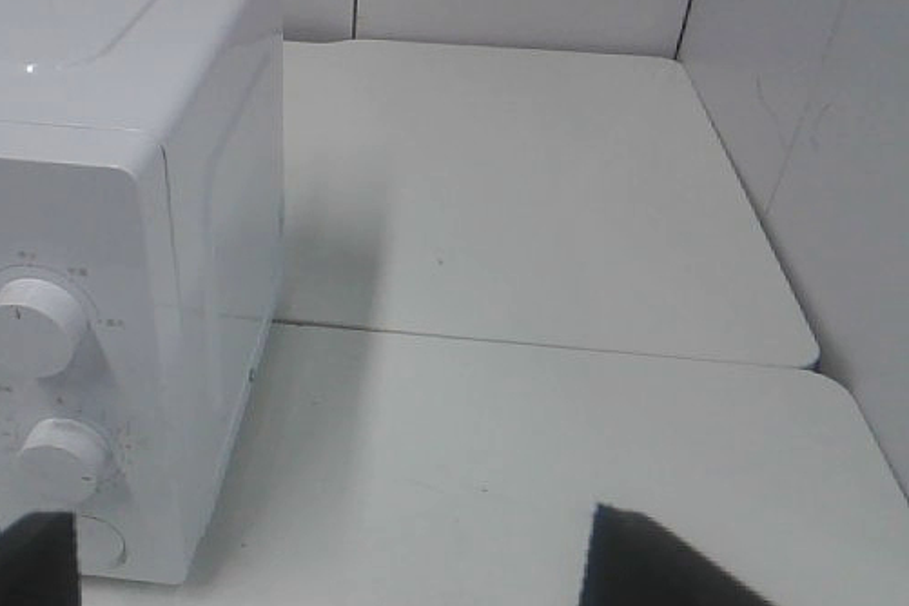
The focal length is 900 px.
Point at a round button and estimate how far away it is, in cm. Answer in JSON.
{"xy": [35, 323], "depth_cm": 34.2}
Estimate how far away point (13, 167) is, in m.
0.320
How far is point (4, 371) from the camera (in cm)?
38.1
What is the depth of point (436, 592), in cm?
48.0
